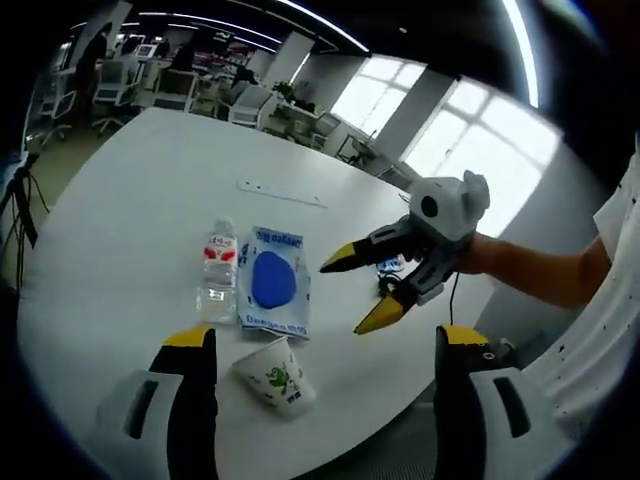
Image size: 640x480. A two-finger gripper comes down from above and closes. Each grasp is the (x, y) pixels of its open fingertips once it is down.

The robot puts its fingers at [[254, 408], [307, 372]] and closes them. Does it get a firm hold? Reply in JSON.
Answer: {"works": true}

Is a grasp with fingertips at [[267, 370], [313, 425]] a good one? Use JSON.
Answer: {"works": false, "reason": "finger_hits_object"}

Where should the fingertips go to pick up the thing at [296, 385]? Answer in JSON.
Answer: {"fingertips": [[256, 404], [297, 356]]}

